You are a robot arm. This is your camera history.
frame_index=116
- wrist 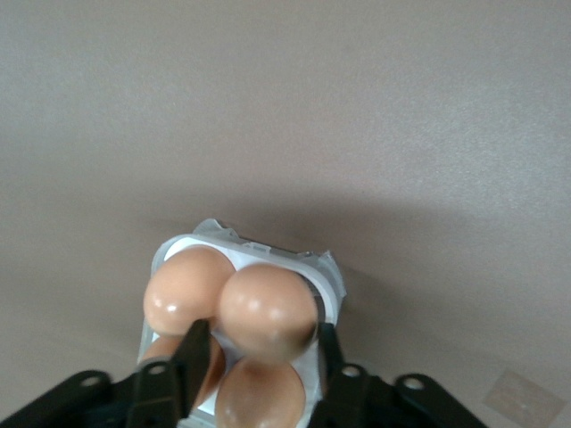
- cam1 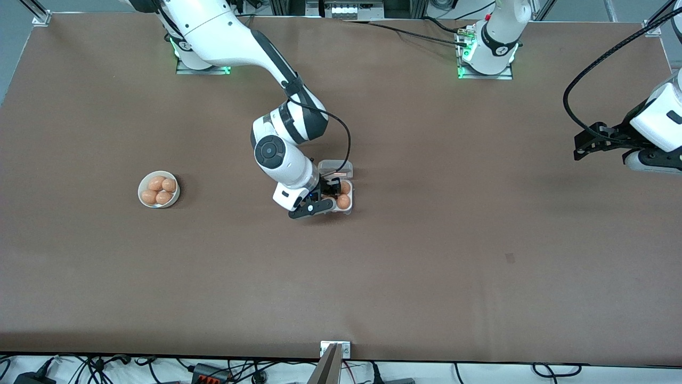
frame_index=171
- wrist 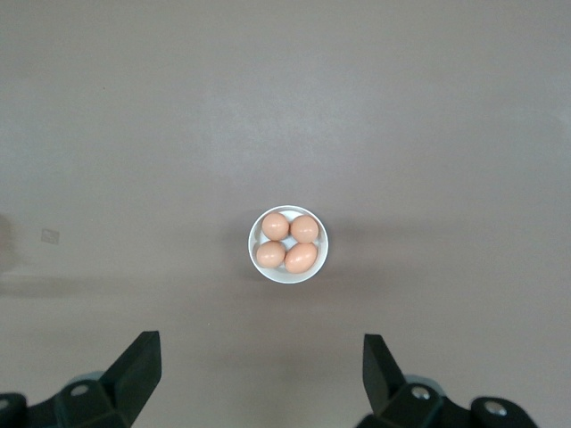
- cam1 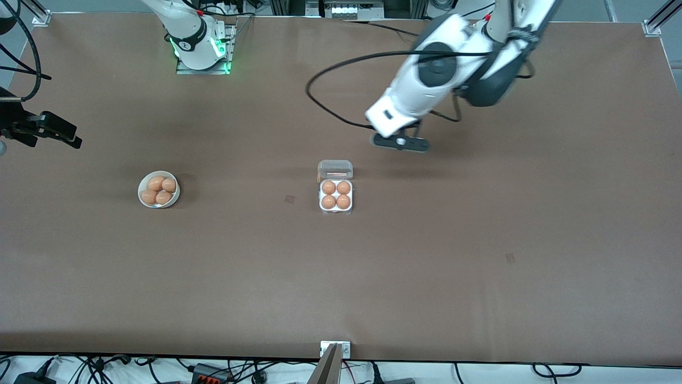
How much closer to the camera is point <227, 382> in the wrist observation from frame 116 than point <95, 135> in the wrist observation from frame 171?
39.0 cm
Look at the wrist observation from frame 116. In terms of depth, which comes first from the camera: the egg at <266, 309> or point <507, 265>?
the egg at <266, 309>
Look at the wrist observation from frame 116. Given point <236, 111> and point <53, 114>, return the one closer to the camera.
point <236, 111>
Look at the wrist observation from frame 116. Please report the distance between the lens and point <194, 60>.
20.9 cm
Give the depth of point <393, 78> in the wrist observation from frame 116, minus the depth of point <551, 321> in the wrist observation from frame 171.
-38.9 cm
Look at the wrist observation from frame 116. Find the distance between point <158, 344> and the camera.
16.7 cm
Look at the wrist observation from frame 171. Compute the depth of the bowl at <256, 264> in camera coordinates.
52.1 cm
